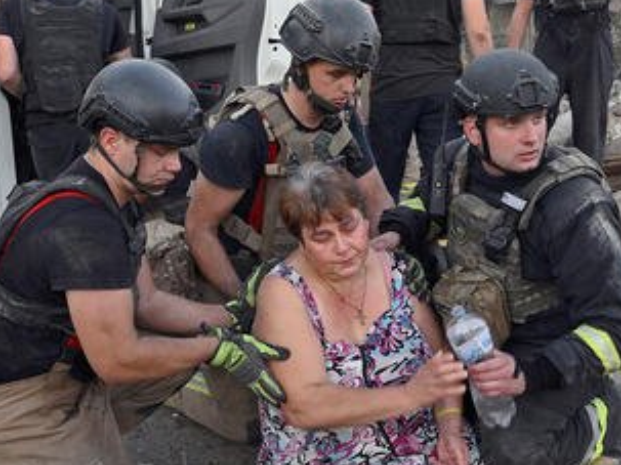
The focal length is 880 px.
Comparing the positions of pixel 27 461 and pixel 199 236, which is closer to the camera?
pixel 27 461

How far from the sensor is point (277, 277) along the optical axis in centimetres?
261

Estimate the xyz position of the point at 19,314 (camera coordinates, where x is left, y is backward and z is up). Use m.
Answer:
(0.81, -2.43, -0.23)

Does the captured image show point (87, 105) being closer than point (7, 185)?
Yes

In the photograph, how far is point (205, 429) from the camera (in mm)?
3488

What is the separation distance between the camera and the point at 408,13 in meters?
4.70

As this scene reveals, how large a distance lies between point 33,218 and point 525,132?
1421mm

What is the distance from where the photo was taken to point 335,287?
2634 millimetres

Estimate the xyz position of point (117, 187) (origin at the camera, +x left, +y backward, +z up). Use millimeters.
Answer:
(544, -2478, 127)

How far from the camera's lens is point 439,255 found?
3.04 metres

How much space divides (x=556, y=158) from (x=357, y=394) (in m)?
0.93

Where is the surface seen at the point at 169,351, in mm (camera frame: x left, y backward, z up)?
(393, -2433, -330)

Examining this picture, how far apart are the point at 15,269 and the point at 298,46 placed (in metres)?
1.23

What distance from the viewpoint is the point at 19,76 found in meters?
4.25

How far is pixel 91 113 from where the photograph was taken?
8.01 feet

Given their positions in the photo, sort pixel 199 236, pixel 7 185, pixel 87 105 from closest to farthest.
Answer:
pixel 87 105 < pixel 199 236 < pixel 7 185

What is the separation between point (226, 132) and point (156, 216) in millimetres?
1895

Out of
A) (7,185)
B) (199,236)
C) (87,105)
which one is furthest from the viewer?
(7,185)

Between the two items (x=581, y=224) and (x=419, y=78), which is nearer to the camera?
(x=581, y=224)

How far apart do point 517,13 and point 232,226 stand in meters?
2.94

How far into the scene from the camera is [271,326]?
101 inches

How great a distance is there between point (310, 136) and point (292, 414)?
3.42 ft

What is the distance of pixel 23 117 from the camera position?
181 inches
